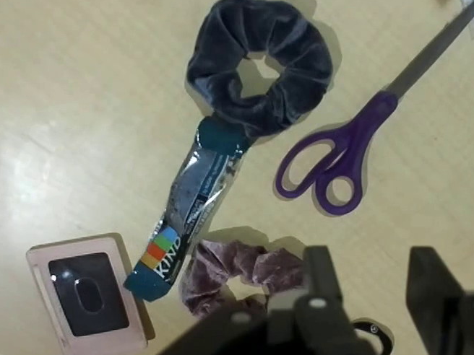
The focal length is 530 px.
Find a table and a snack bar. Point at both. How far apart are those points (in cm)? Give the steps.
Table: at (100, 138), depth ≈ 41.4 cm
Snack bar: at (193, 193), depth ≈ 41.8 cm
Gap across the image ≈ 8.3 cm
Depth gap = 41.8 - 41.4 = 0.4 cm
Distance = √(gap across the image² + depth gap²) = √(8.3² + 0.4²) = 8.3 cm
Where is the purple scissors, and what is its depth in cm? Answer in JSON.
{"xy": [376, 113], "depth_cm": 39.8}
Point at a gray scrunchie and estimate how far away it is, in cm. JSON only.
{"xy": [306, 65], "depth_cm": 37.9}
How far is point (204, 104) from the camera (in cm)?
40.5
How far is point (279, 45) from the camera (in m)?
0.371
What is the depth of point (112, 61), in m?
0.391
